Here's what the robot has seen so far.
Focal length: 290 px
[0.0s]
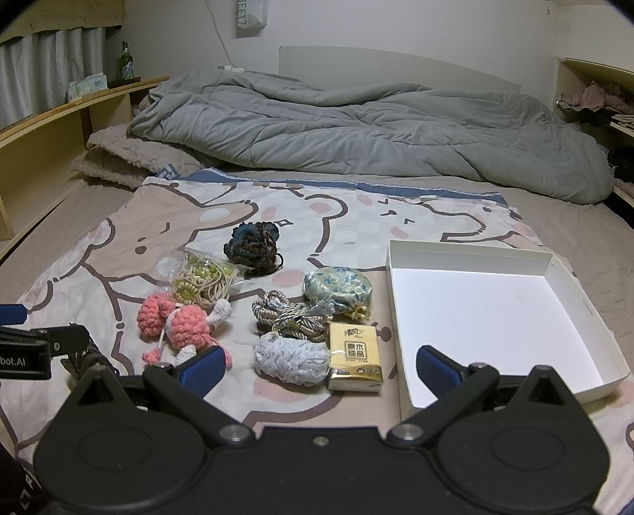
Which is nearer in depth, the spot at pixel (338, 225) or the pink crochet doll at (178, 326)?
the pink crochet doll at (178, 326)

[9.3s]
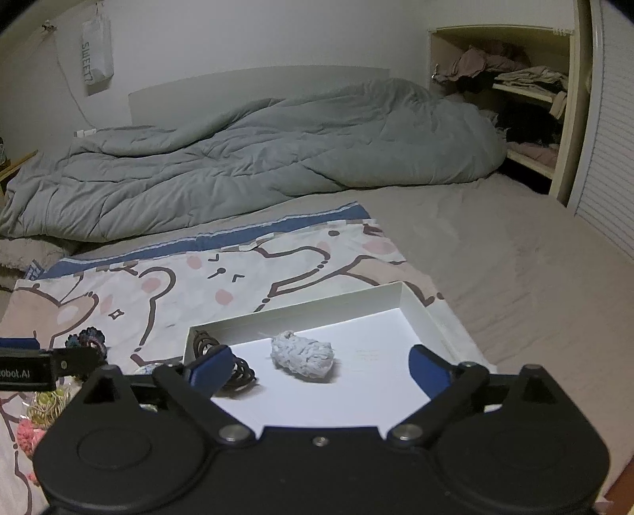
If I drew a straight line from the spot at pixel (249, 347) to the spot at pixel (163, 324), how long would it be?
0.166 m

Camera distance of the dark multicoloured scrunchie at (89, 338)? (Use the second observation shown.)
0.339 m

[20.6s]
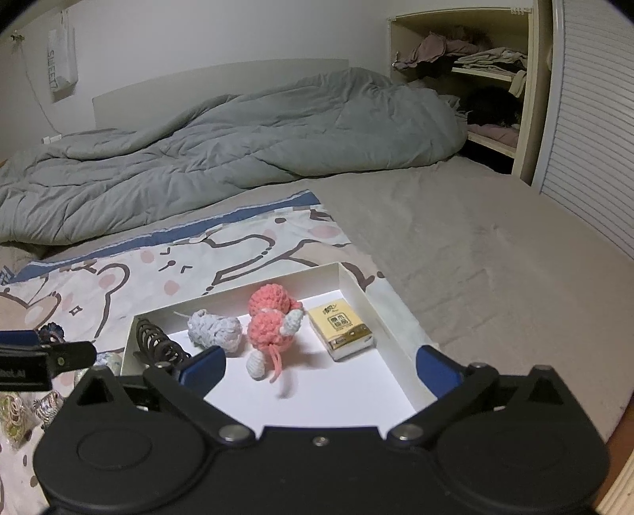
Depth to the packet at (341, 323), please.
0.353 m

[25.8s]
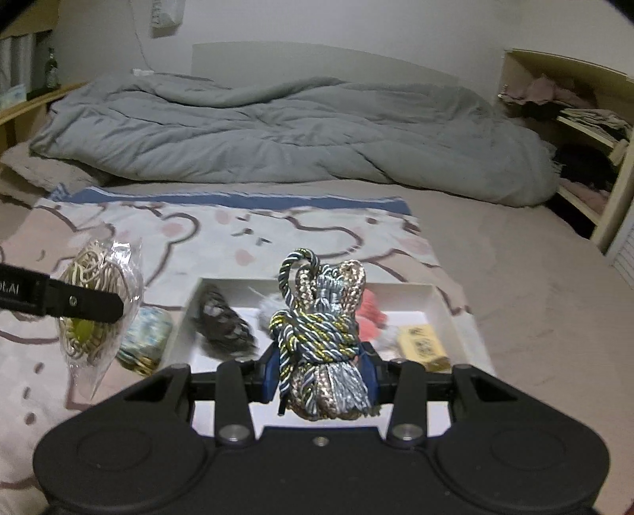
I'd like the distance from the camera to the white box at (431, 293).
0.383 m

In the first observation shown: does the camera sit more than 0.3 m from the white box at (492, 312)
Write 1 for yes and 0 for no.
1

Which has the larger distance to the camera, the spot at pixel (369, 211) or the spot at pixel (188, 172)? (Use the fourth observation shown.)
the spot at pixel (188, 172)

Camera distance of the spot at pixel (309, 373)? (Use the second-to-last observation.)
0.329 m

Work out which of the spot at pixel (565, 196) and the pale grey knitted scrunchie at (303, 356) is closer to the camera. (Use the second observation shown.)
the pale grey knitted scrunchie at (303, 356)

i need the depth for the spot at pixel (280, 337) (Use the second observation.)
0.358 m

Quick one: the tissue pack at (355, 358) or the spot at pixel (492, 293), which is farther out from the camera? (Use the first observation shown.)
the spot at pixel (492, 293)

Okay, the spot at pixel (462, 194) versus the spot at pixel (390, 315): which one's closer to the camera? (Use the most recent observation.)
the spot at pixel (390, 315)

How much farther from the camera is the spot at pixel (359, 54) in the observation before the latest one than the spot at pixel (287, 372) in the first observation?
0.834 m

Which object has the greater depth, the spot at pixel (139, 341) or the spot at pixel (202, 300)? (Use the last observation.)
the spot at pixel (202, 300)

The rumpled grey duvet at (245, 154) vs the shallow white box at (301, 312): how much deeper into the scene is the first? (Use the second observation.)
0.402 m

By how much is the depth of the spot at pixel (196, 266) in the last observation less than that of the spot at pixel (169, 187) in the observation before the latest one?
0.263 m

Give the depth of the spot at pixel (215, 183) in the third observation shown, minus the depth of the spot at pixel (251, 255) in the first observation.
0.335 m

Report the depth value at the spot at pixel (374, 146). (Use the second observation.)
0.857 m

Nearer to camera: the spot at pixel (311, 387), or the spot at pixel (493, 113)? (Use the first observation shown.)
the spot at pixel (311, 387)

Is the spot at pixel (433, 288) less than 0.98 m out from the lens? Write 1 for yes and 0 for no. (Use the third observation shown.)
1

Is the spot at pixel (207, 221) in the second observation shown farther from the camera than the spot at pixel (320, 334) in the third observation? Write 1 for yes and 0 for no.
1

